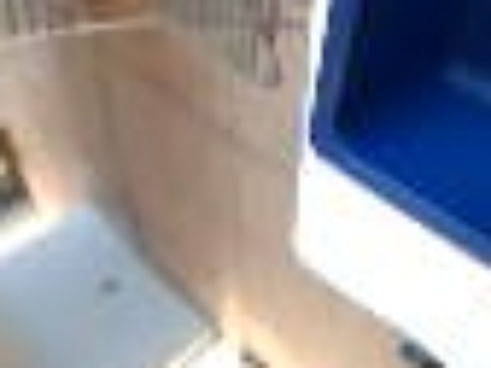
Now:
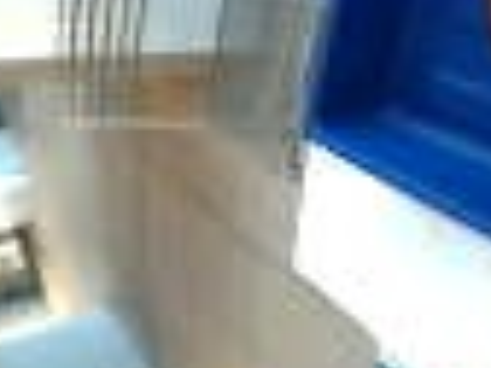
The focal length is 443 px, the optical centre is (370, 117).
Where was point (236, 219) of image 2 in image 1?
[210, 110]
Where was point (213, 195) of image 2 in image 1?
[181, 84]
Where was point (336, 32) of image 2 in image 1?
out of view
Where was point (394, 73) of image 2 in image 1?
out of view
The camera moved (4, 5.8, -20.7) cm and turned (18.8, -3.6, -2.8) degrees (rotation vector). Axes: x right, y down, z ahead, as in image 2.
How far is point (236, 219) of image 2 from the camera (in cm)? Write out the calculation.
Same point in image 1: (210, 110)
Lens distortion: too large to triangulate
Depth by eye ≈ 204.6 cm
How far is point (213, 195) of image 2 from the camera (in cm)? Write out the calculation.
Same point in image 1: (181, 84)
Lens distortion: too large to triangulate
Depth by eye ≈ 215.8 cm
